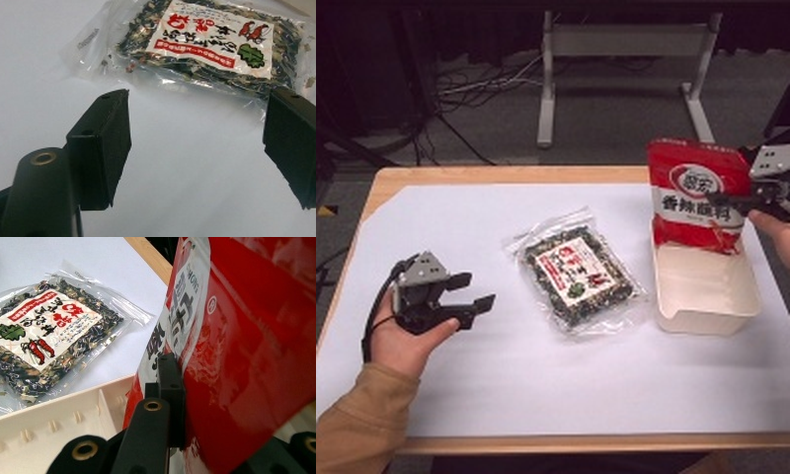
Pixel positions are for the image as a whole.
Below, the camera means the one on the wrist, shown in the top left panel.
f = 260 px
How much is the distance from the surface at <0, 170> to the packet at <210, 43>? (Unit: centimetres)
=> 20 centimetres
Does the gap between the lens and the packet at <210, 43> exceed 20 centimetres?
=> yes
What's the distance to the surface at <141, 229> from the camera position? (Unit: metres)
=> 0.17 metres
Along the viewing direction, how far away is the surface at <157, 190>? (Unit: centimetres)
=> 18 centimetres
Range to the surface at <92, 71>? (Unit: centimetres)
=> 24 centimetres
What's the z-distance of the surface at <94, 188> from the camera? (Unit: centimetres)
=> 8 centimetres
